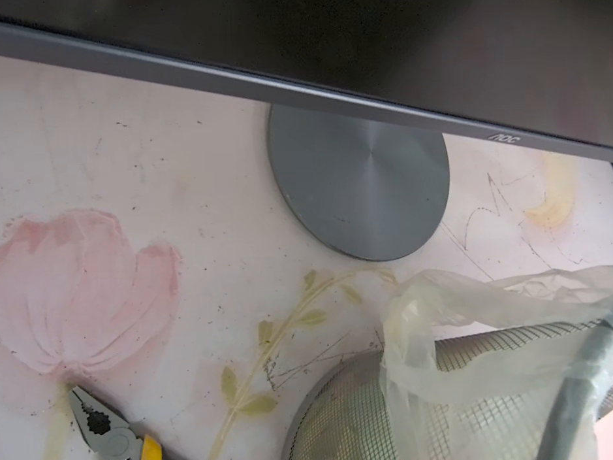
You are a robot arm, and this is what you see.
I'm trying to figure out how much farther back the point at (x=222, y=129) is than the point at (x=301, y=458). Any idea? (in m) 0.083
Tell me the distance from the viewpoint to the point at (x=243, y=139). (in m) 0.394
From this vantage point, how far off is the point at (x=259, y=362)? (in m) 0.356
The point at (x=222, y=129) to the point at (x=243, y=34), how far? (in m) 0.225
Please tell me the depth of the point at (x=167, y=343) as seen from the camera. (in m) 0.337
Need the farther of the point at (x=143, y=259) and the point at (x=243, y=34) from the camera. point at (x=143, y=259)
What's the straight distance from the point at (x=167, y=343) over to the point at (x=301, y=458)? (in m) 0.123
